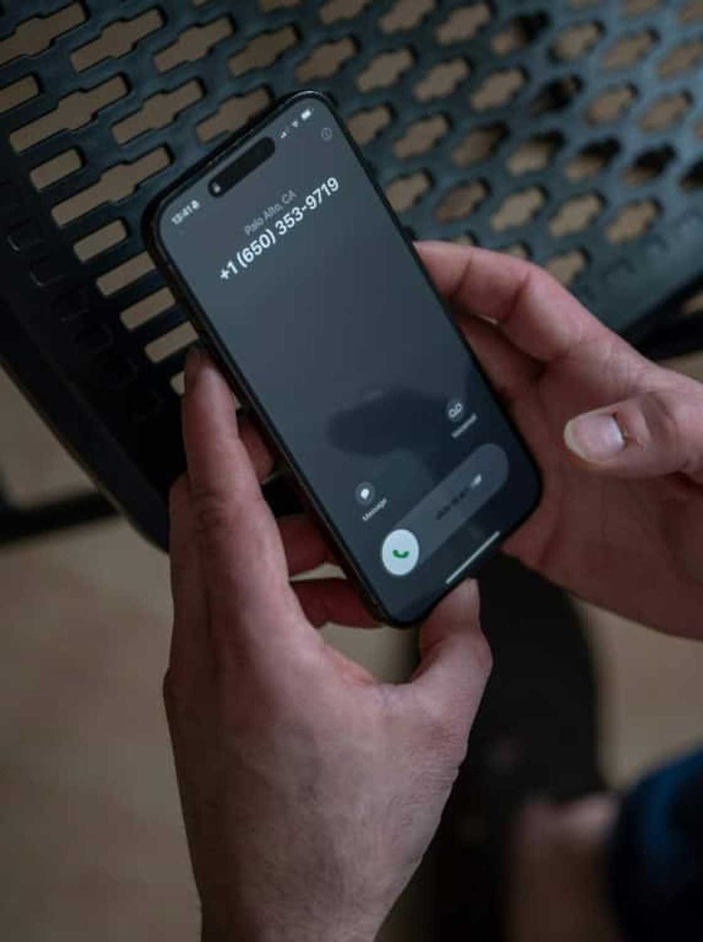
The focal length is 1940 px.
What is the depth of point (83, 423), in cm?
54.7
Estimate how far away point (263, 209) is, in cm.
55.2
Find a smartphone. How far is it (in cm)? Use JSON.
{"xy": [344, 356], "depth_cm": 57.5}
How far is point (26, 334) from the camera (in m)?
0.53
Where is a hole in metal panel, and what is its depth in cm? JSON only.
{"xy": [112, 186], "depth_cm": 59.4}
